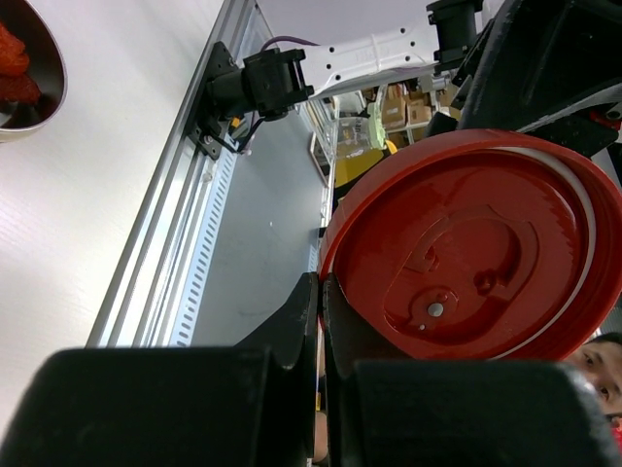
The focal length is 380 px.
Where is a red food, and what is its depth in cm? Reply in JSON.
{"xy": [20, 88], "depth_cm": 27.6}
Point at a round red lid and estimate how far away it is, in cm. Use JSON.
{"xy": [463, 248], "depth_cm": 14.5}
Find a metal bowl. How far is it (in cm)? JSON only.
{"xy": [20, 119], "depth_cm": 28.7}
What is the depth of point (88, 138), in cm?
36.7
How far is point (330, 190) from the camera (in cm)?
112.0
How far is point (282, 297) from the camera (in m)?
0.739
